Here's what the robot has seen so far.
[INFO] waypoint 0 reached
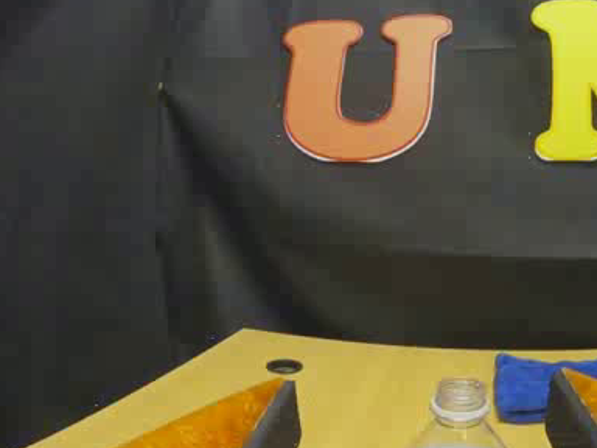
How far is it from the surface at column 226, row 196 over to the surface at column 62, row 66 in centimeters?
39.3 centimetres
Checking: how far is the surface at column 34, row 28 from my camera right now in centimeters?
69.3 centimetres
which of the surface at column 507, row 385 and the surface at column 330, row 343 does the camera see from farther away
the surface at column 330, row 343
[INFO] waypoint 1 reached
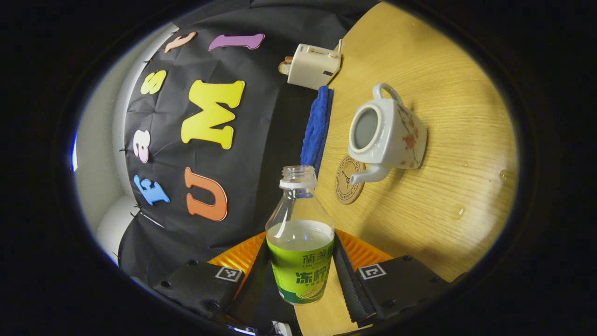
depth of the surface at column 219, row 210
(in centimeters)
65.4 centimetres
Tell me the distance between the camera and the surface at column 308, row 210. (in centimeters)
10.6 centimetres
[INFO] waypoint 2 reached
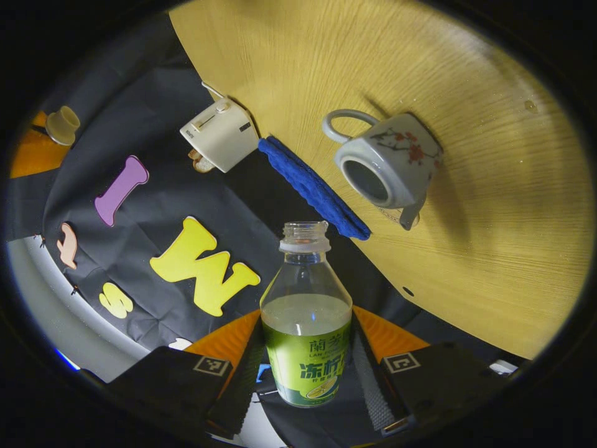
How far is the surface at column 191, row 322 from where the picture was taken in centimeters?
63.5 centimetres
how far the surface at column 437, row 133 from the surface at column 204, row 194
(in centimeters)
63.2 centimetres
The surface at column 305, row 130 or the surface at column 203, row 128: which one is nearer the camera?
the surface at column 305, row 130
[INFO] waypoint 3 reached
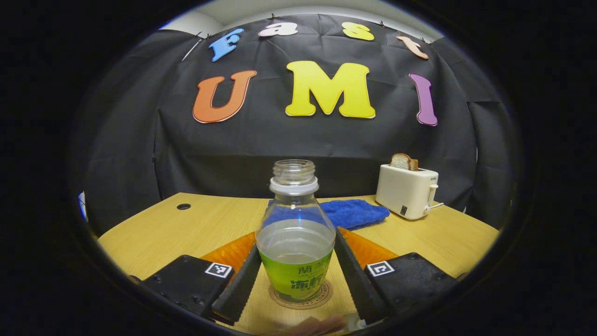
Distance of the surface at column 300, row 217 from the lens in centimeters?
10.4 centimetres
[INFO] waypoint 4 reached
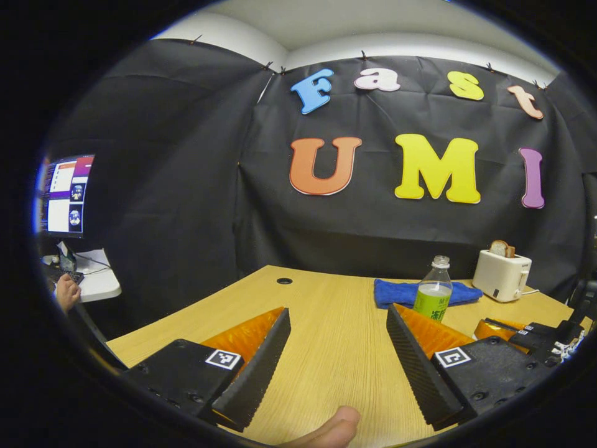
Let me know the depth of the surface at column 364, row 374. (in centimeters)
20.4 centimetres
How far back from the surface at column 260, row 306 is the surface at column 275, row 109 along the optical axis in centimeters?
38.7 centimetres
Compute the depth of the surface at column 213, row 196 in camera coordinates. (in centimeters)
76.8 centimetres
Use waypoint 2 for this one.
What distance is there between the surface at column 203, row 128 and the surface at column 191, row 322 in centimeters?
78.0 centimetres
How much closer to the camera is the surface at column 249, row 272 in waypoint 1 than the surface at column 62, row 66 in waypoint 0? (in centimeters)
67.5 centimetres
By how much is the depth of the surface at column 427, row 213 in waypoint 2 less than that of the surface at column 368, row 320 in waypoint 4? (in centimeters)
19.7 centimetres
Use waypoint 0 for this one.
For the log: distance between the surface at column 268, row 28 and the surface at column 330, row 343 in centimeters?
63.1 centimetres
